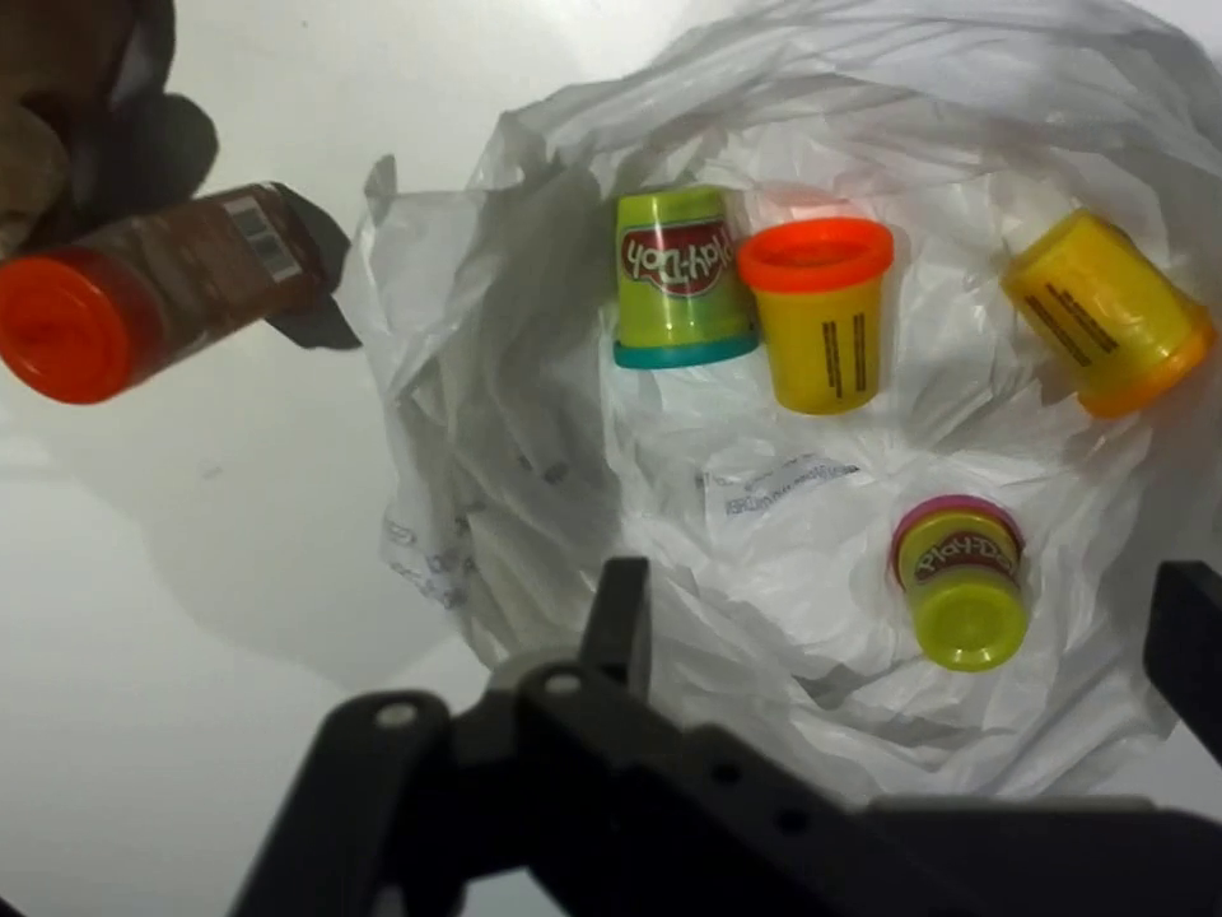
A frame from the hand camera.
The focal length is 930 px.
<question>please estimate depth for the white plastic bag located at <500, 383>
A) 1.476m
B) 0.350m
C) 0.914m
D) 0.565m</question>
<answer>B) 0.350m</answer>
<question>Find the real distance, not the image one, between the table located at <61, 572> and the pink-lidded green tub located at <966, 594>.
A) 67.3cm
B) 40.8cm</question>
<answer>B) 40.8cm</answer>
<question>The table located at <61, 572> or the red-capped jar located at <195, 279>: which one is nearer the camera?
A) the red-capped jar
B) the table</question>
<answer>A) the red-capped jar</answer>
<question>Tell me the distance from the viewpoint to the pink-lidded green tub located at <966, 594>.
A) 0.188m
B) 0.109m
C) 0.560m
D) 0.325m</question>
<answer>D) 0.325m</answer>
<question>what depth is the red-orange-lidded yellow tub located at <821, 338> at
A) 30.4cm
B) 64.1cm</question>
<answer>A) 30.4cm</answer>
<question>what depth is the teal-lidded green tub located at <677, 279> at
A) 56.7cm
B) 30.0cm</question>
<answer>B) 30.0cm</answer>
